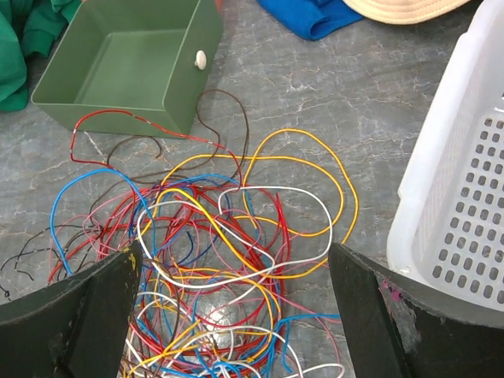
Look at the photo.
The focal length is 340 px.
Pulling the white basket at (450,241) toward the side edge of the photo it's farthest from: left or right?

left

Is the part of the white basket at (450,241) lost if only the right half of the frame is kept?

no

